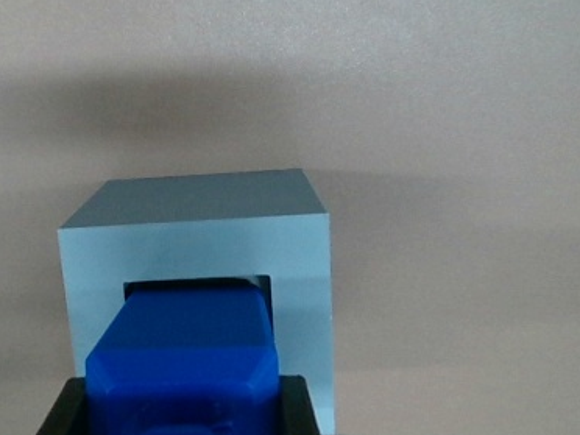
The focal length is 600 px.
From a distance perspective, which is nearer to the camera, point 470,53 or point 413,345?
point 470,53

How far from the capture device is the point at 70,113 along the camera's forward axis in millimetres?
257

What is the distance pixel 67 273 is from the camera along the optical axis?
0.196 m

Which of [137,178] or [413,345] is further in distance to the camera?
[413,345]

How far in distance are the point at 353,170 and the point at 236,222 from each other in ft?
0.311

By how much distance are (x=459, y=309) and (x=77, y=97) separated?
0.668ft

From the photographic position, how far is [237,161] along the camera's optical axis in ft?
0.886

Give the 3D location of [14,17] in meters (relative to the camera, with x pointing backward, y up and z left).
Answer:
(-0.244, 0.086, 0.119)

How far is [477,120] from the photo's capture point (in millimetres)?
275

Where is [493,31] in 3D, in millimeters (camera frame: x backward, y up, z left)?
(-265, 81, -87)

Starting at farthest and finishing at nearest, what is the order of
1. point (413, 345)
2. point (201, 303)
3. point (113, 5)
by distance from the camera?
point (413, 345) → point (113, 5) → point (201, 303)

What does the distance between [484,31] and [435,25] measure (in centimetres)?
2.1

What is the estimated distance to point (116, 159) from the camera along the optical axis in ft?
0.870

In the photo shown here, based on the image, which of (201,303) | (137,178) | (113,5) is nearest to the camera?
(201,303)

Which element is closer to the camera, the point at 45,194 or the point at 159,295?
the point at 159,295

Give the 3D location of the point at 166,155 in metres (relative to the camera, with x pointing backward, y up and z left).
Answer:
(-0.267, 0.028, 0.056)

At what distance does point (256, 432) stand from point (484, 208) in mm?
186

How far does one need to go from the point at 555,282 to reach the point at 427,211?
7.2 centimetres

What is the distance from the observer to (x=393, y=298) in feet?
0.965

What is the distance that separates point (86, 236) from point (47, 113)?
0.092 meters

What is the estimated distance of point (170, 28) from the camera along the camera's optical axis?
0.252 meters

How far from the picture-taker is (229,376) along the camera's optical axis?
13.4cm

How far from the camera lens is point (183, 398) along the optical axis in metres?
0.132
